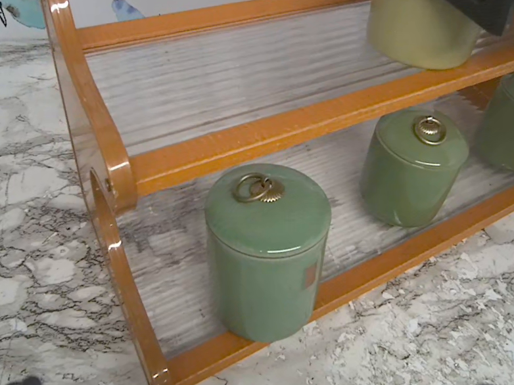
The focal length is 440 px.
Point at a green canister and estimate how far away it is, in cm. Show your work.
Pixel: (269, 212)
Edges: (249, 339), (274, 165)
Size in the image = sqrt((274 - 249)**2 + (339 - 165)**2) = 176 px
Real size ~ 10.8 cm
Depth = focal length * real size / size in the image = 440 * 10.8 / 176 = 27.0 cm
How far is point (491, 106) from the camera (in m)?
0.42
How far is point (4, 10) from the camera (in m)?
0.54
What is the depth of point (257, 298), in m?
0.27
